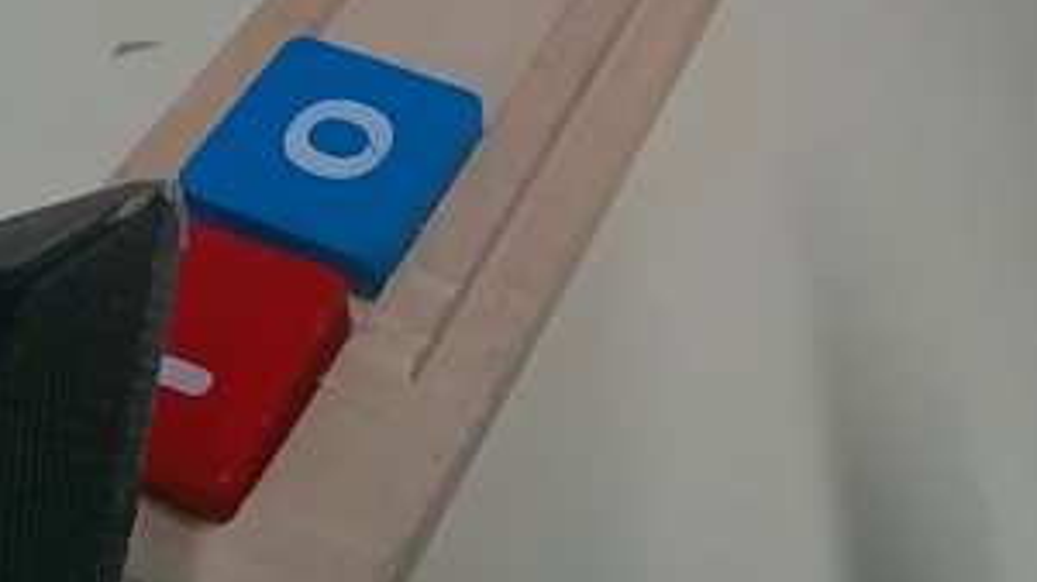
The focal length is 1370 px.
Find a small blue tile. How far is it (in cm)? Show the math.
Pixel: (342, 146)
Edges: (235, 105), (436, 203)
Size in pixels = sqrt((436 - 235)^2 + (203 - 105)^2) = 224 px
True size ≈ 2.8 cm
Distance from the camera = focal length * true size / size in pixels = 1370 * 2.8 / 224 = 17.1 cm
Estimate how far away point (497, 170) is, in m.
0.173
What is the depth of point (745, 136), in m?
0.187
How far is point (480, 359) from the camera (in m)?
0.153
